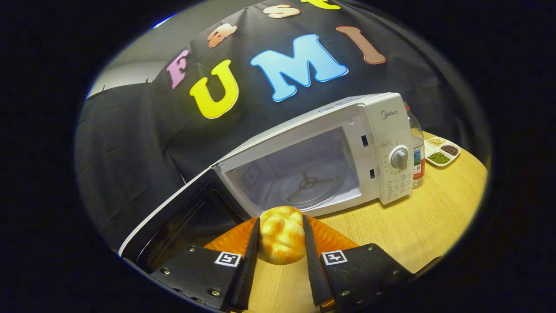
From this vantage point, how far off is pixel (374, 237)?
Approx. 7.1 inches.
Could you estimate how far the microwave at (382, 144) is from the camera?
Approx. 6.8 inches.
Give me the range from the camera to the bread roll at (281, 235).
Approx. 4.2 inches.
Which one is closer up, pixel (229, 233) or pixel (399, 203)?
Pixel (229, 233).
Determine whether pixel (346, 64) is located at a distance greater than 11 inches from the camera. Return a boolean.
True
How far from the camera would you say pixel (337, 97) is?
Approx. 18.8 inches.
Along the viewing direction, how far away is pixel (236, 82)?
Approx. 21.3 inches.
the depth at pixel (263, 199)?
Approx. 16.1 inches.
